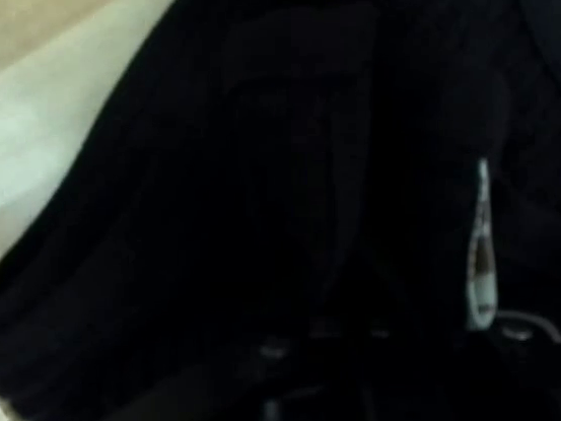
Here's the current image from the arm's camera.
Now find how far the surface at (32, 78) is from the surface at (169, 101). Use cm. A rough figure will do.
roughly 3 cm
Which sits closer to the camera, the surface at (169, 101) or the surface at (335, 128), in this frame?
the surface at (335, 128)
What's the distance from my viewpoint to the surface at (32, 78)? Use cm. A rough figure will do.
roughly 18 cm
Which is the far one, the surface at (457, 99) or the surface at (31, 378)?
the surface at (31, 378)
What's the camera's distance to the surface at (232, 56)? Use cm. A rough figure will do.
roughly 15 cm
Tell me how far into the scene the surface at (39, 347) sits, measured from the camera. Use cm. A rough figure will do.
roughly 17 cm
